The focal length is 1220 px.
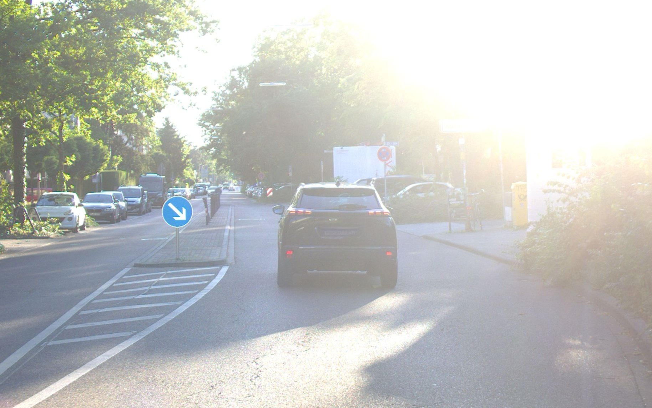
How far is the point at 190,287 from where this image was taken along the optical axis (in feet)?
58.5

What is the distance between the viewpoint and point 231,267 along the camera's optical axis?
22011 mm

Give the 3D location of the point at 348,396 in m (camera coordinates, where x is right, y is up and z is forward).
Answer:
(0.17, -1.40, 8.95)

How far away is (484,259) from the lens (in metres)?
24.9

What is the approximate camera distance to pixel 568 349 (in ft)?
37.1

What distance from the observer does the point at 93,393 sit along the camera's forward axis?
908 cm

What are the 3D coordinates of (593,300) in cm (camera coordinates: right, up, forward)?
(357, -128, 1631)

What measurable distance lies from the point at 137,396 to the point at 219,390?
2.08 feet

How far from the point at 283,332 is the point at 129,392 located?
377 cm

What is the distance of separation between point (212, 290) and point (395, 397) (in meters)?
8.58

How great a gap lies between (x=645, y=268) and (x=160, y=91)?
1101 inches

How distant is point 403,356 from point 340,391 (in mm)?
1977

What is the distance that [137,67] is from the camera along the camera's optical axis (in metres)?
37.8

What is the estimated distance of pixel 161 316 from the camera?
14081 mm

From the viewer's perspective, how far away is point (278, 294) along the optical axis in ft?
55.1

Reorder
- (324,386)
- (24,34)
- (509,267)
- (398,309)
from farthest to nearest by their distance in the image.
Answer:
(24,34)
(509,267)
(398,309)
(324,386)

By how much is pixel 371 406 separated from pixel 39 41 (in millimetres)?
22679

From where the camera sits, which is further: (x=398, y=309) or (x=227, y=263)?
(x=227, y=263)

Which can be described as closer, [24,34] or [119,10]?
[24,34]

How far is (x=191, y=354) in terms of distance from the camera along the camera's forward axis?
11.0 metres

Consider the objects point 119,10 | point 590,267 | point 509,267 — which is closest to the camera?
point 590,267

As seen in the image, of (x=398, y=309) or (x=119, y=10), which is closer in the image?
(x=398, y=309)

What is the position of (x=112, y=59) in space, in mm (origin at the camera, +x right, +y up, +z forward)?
(-6821, 4587, 39171)
